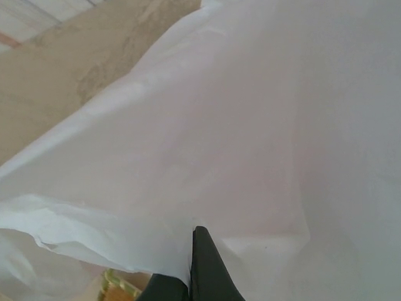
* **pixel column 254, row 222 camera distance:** 27 cm
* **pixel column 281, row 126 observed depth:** 28 cm
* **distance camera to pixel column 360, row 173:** 25 cm
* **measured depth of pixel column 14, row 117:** 55 cm
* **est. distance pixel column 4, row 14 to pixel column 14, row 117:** 18 cm
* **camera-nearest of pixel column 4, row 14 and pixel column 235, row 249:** pixel column 235, row 249
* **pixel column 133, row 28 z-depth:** 43 cm
